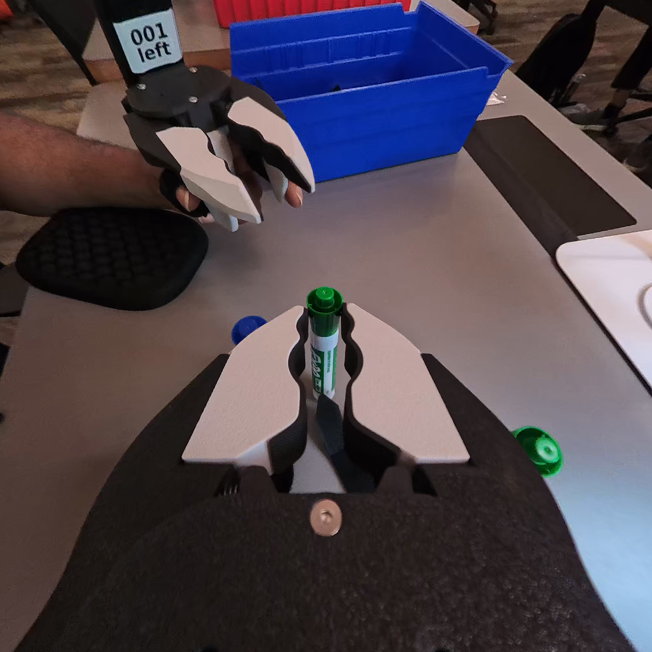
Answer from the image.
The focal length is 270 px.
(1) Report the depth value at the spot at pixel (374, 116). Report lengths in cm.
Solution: The spot at pixel (374, 116) sits about 30.4cm away.
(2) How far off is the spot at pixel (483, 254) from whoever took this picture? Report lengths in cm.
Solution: Close to 30.9cm.
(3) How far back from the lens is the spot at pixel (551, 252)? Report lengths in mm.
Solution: Depth: 310mm.
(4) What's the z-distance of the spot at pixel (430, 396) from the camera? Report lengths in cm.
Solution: The camera is 7.9cm from the spot at pixel (430, 396).
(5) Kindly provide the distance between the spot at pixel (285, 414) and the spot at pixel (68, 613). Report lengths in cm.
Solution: Straight line: 4.7cm.
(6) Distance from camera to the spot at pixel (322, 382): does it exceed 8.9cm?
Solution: yes
